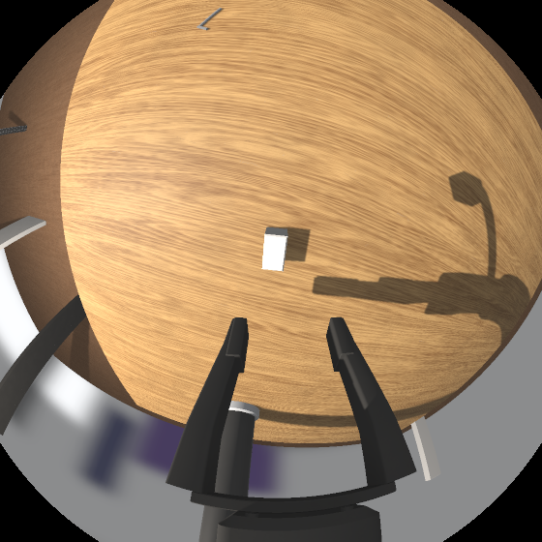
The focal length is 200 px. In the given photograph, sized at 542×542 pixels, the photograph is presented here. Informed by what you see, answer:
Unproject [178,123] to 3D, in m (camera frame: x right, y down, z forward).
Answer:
(-0.085, -0.136, 0.135)

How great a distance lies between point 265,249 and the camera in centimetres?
16.6

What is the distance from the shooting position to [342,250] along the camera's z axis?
187 mm

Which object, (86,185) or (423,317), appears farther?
(423,317)

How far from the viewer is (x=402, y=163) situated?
0.141 metres

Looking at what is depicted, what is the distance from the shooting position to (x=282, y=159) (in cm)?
15.1

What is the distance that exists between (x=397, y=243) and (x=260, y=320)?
0.587ft

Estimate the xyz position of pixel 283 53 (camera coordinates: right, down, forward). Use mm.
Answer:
(11, -191, 100)

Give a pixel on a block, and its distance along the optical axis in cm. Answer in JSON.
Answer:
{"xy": [274, 249], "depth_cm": 16.6}

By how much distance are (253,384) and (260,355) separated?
0.092 metres

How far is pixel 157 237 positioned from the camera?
19.1cm

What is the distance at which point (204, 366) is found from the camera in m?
0.295

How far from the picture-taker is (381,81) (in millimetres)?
103

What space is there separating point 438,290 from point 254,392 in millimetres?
352

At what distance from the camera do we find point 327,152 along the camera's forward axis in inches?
5.72

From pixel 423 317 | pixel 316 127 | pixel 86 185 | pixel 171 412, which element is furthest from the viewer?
pixel 171 412

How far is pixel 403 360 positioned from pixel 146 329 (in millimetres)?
434

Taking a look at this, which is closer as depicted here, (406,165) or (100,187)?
(406,165)
